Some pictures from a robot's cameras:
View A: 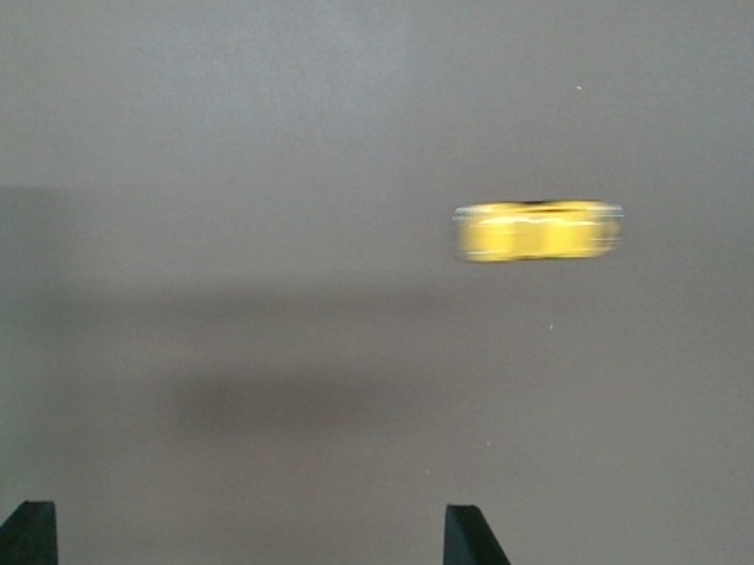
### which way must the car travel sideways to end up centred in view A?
left

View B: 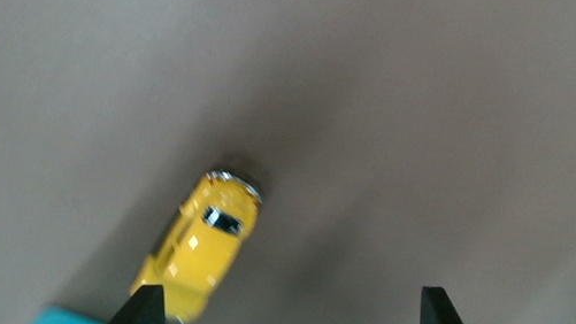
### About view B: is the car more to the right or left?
left

